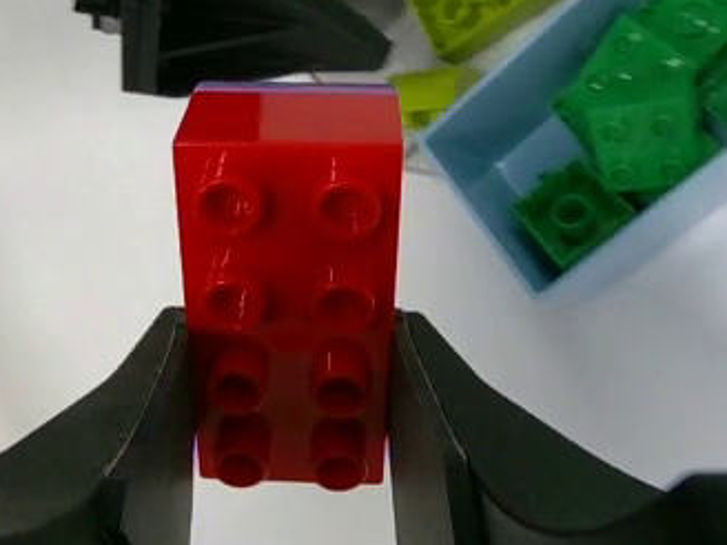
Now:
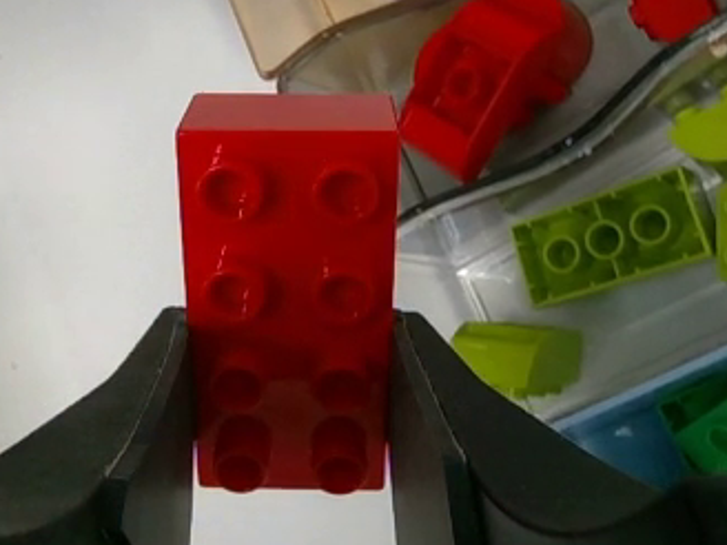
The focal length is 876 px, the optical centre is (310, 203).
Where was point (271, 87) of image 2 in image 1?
out of view
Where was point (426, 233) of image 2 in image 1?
hidden
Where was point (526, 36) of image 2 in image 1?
out of view
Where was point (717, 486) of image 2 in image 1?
on the gripper
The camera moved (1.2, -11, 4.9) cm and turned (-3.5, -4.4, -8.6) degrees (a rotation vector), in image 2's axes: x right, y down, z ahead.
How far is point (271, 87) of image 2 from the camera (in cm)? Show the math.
Match in image 1: out of view, so can't triangulate
Estimated depth ≈ 42.7 cm
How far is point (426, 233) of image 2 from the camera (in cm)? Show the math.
Match in image 1: hidden, so can't triangulate
Estimated depth ≈ 35.3 cm
